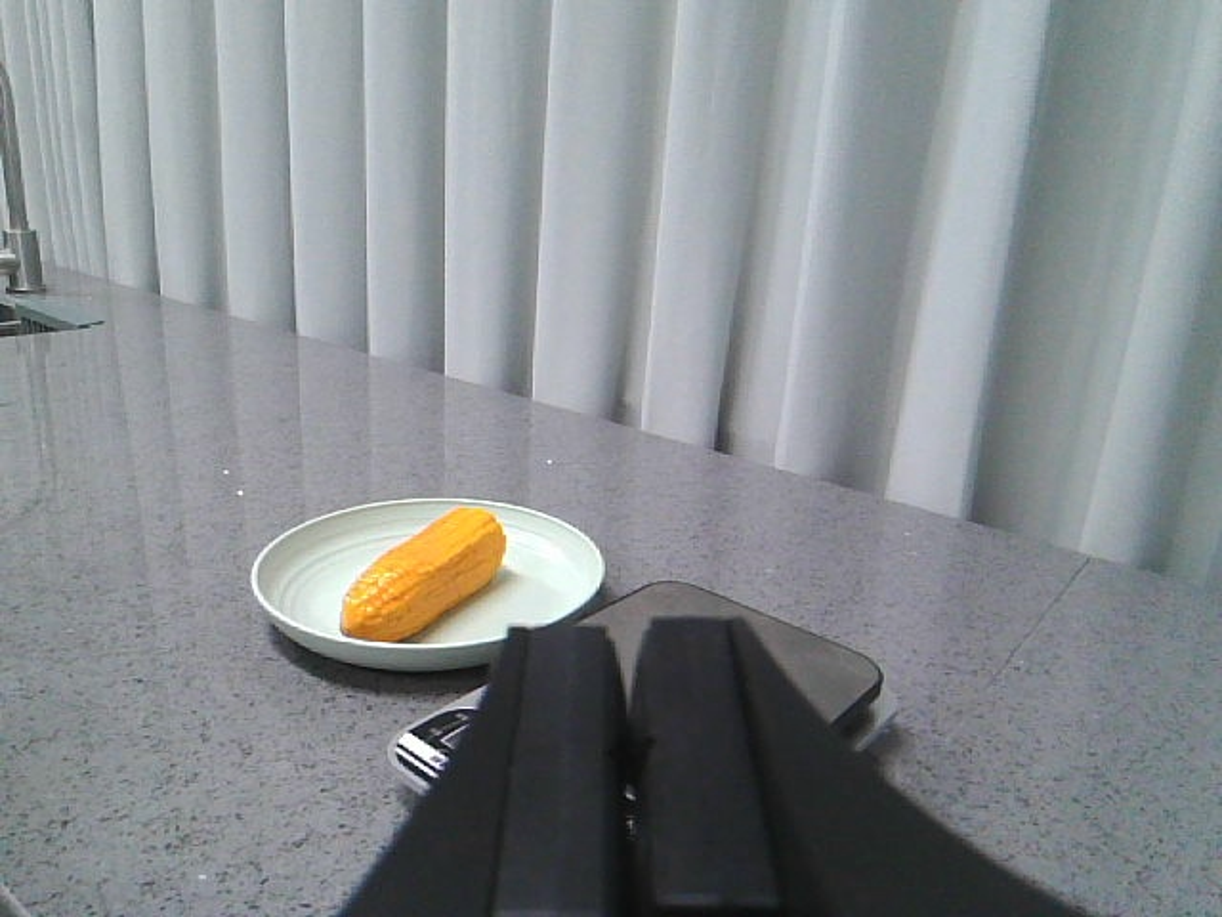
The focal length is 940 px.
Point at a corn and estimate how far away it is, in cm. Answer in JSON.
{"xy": [447, 562], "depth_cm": 52.9}
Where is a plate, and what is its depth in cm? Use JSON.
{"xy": [554, 568], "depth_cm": 58.9}
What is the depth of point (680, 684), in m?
0.095
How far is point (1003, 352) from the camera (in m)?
0.740
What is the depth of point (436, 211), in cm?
103.6
